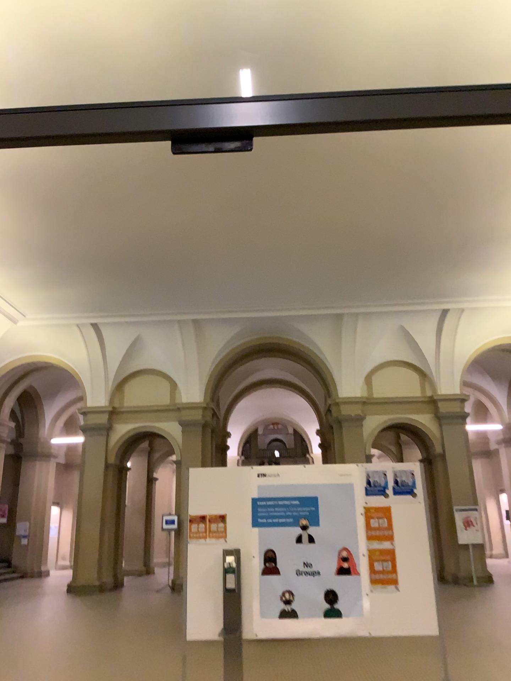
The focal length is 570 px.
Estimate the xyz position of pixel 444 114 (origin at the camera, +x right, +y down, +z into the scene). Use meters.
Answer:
(0.45, -0.51, 1.33)

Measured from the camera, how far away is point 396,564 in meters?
4.11

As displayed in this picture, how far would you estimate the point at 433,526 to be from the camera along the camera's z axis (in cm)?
425

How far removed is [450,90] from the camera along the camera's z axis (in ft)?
4.42

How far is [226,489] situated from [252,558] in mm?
533

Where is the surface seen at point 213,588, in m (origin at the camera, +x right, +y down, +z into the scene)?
(-0.30, 1.85, 4.10)

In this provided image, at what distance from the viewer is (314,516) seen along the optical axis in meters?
4.25

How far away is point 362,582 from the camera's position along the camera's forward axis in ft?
13.4

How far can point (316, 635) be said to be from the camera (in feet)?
13.1

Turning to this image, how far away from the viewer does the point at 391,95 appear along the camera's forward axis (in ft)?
4.42

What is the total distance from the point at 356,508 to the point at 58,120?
3.63 meters

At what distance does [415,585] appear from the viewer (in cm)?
406

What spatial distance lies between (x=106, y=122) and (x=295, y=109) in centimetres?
45

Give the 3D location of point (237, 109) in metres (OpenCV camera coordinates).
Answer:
(-0.04, -0.53, 1.35)

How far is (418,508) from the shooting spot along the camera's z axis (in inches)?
166

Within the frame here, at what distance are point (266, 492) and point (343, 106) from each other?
3.46 metres
